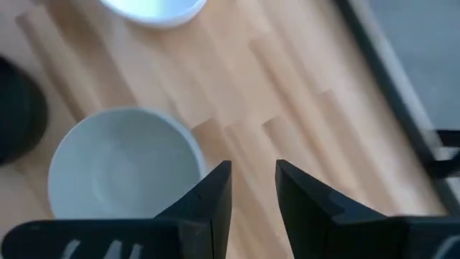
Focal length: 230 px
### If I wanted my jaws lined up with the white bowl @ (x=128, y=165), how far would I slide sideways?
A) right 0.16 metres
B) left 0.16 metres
B)

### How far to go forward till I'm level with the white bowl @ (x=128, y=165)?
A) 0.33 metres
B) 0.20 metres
B)

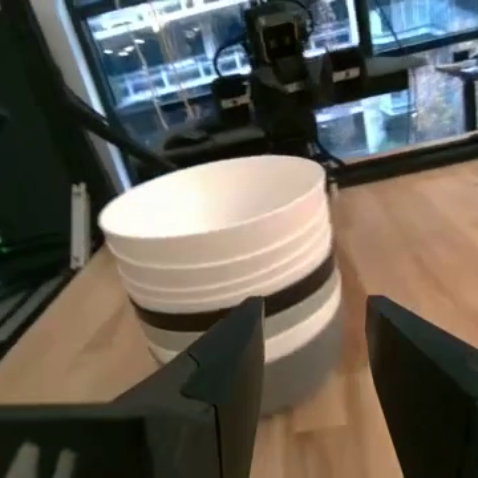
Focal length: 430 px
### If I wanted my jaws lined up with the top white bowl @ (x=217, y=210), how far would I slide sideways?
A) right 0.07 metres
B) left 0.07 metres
B)

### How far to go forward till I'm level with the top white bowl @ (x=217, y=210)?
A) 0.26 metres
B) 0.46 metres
A)

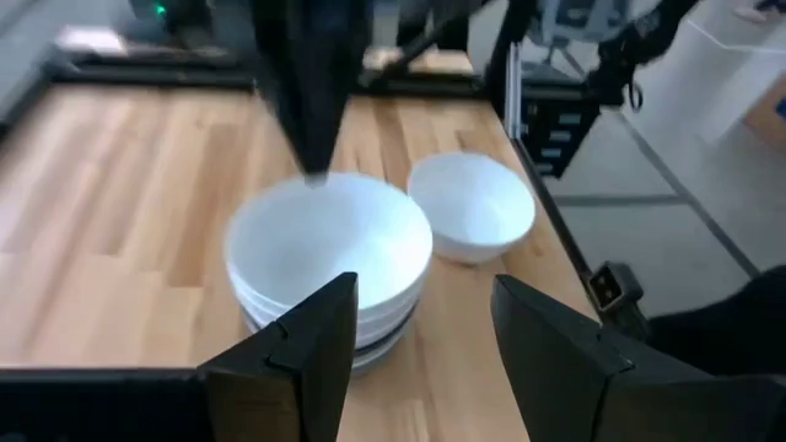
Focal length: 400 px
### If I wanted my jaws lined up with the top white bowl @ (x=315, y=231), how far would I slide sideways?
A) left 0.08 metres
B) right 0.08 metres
A)

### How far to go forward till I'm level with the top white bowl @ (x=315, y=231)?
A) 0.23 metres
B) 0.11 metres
A)

